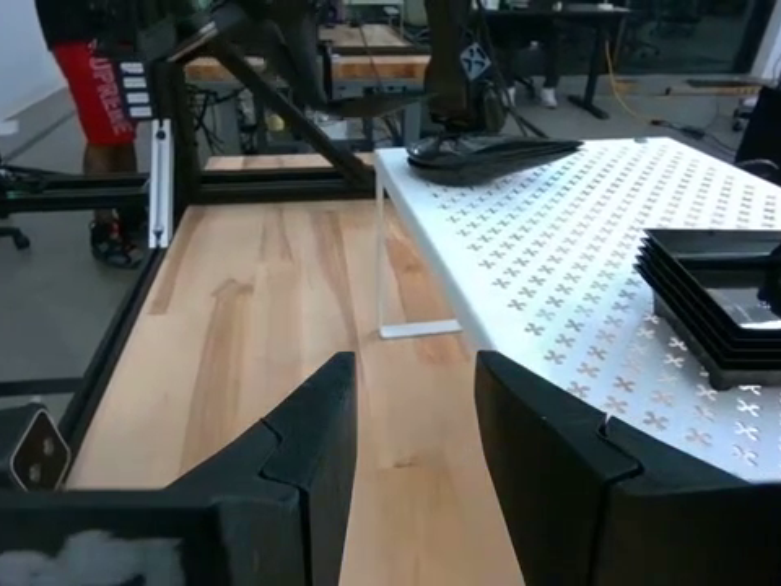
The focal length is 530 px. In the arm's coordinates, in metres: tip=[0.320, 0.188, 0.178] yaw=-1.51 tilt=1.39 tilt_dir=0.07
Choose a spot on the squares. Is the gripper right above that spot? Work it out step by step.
Squares: at (772, 293)
Where the gripper would land: below the image
Offset right in the image ≈ 0.133 m
Offset up in the image ≈ 0.084 m
Image right, in the arm's axes = (cos(yaw), sin(yaw)) = (cos(-1.51), sin(-1.51)) = (0.061, -0.998)
Image up, in the arm's axes = (-sin(yaw), cos(yaw)) = (0.998, 0.061)
Move = offset right × image right + offset up × image up = 0.133 × (0.061, -0.998) + 0.084 × (0.998, 0.061) = (0.092, -0.128) m
Target = tip + move = (0.320, 0.188) + (0.092, -0.128) = (0.412, 0.060) m
Distance to move = √(0.092² + (-0.128)²) = 0.158 m
Lined up (within 0.02 m)? 0.158 ≥ 0.02, so no
